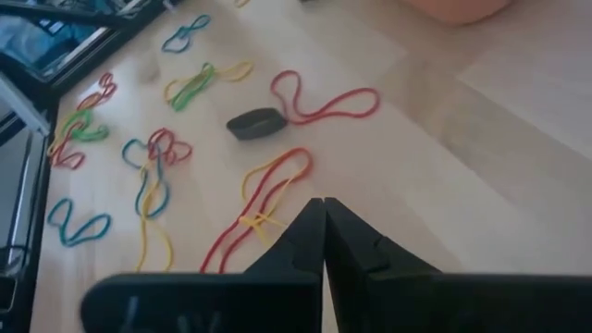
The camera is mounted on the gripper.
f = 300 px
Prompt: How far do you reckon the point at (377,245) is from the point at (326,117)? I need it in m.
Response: about 0.211 m

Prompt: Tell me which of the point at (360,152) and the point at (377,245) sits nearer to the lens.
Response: the point at (377,245)

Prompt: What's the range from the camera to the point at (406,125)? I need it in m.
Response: about 0.231 m

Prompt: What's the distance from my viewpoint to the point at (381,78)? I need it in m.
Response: about 0.265 m

